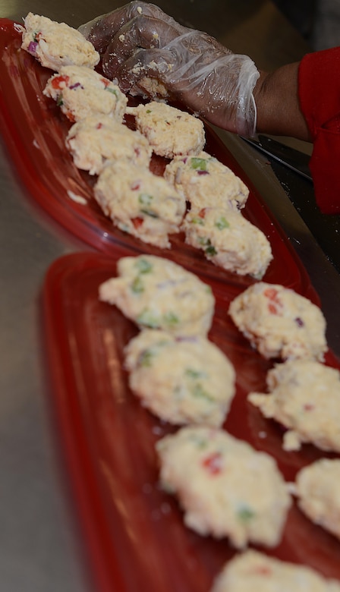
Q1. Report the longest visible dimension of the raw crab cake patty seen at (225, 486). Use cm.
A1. That's around 8.0 centimetres.

